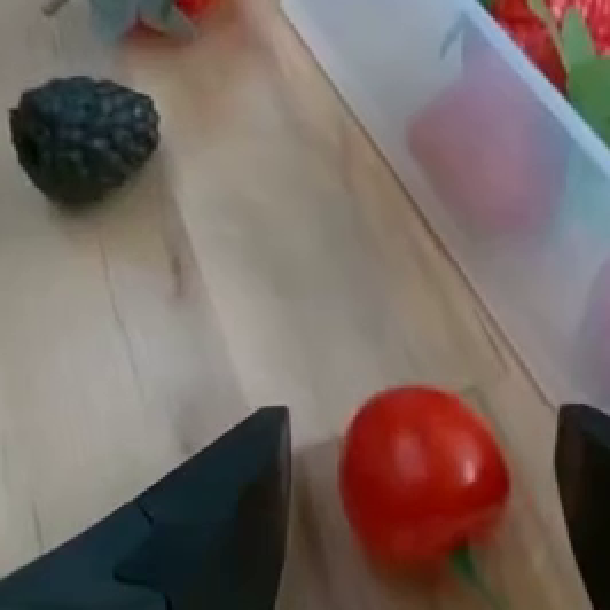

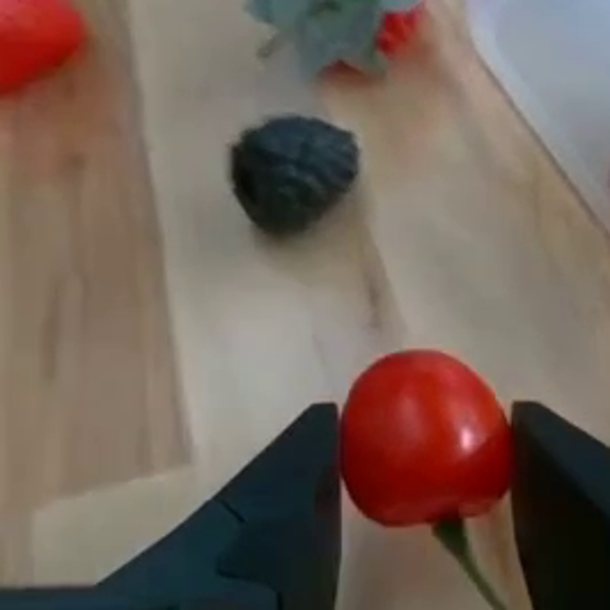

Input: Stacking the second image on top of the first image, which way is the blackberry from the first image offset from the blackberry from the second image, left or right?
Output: Left
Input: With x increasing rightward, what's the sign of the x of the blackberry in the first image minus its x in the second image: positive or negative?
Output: Negative
